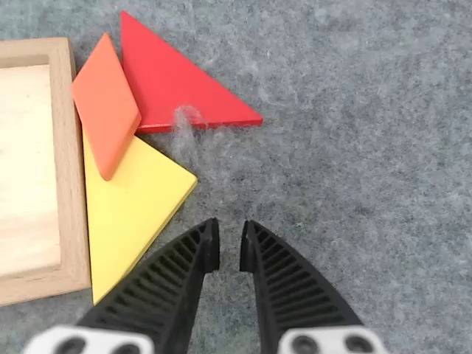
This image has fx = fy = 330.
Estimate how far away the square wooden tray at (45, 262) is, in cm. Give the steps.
True size ≈ 12.0 cm
Edge pixels: (44, 38), (44, 296)
Size in pixels = 296 - 38 = 258 px
Depth = focal length × true size / size in pixels = 330 × 12.0 / 258 = 15.3 cm
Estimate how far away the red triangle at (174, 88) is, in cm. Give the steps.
True size ≈ 4.5 cm
Edge pixels: (140, 132), (193, 64)
Size in pixels = √((193 - 140)² + (132 - 64)²) = 86 px
Depth = focal length × true size / size in pixels = 330 × 4.5 / 86 = 17.3 cm
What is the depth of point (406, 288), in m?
0.163
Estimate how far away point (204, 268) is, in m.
0.118
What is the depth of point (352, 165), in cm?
17.7
